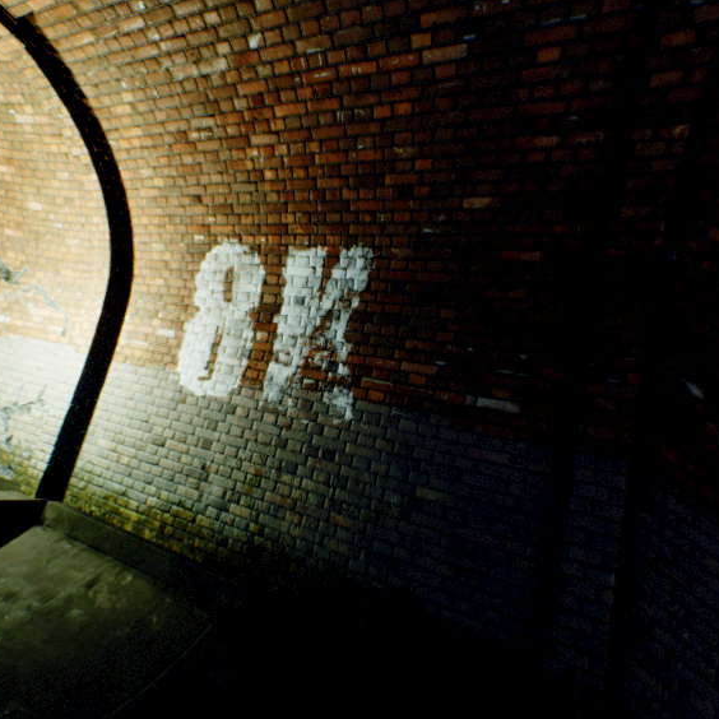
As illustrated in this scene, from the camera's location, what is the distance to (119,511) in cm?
390

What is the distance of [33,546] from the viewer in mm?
3673

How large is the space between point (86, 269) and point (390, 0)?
4.36 metres

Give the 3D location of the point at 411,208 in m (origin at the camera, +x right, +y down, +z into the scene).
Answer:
(0.41, -1.20, 3.32)

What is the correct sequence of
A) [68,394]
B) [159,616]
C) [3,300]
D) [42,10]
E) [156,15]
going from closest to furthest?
1. [159,616]
2. [156,15]
3. [42,10]
4. [68,394]
5. [3,300]

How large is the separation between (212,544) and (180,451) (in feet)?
3.09

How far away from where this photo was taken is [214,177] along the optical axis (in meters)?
3.97

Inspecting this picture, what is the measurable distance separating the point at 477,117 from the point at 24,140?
500 cm

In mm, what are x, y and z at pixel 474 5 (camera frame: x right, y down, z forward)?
(694, -2129, 2564)

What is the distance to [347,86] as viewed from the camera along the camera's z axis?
3.11 meters

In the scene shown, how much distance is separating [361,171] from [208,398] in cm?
248

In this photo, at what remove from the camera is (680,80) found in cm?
228

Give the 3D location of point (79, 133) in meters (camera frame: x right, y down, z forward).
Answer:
(-2.79, -2.24, 4.08)

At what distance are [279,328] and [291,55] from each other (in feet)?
6.94

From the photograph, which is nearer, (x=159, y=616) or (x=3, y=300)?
(x=159, y=616)

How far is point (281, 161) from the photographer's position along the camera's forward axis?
143 inches

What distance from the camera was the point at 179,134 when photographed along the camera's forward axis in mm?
3899

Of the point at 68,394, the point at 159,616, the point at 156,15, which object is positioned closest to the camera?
the point at 159,616

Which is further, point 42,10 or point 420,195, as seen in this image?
point 42,10

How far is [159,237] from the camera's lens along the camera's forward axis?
4470 millimetres

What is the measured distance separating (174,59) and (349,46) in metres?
1.59

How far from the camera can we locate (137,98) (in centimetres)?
384
